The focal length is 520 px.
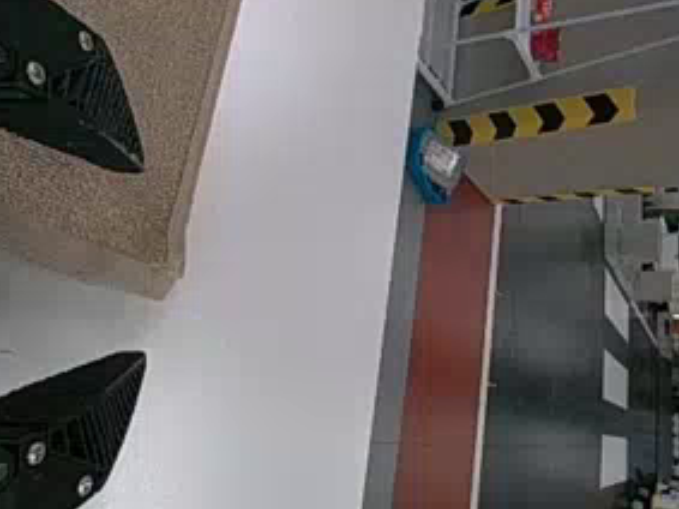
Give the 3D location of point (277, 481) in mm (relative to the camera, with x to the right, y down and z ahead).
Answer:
(-37, 136, 309)

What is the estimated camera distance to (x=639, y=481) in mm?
8264

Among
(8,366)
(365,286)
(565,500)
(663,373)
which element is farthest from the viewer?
(663,373)

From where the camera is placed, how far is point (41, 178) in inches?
7.93

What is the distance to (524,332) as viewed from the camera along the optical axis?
344.0 cm

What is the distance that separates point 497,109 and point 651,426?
386.89 inches

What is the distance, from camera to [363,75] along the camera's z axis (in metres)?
0.402

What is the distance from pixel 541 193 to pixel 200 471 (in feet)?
9.036

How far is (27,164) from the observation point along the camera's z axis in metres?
0.197

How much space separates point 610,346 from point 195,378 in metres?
7.139

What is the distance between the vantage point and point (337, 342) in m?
0.362

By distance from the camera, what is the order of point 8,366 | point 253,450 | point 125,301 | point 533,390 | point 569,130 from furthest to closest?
point 533,390, point 569,130, point 253,450, point 125,301, point 8,366

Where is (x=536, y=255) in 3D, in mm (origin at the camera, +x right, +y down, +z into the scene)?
(1409, 9, 3745)

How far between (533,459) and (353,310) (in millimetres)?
3725

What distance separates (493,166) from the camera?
8.322ft

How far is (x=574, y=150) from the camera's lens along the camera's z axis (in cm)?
226.4

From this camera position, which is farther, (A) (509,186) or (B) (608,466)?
(B) (608,466)

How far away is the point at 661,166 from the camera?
2282 mm

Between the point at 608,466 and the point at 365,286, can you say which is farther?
the point at 608,466

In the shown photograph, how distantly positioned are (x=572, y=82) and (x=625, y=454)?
6897 mm

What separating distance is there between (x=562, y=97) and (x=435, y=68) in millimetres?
525

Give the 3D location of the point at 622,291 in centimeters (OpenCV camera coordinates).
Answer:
(398.8, 52.6, 734.2)

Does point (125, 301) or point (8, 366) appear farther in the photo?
point (125, 301)
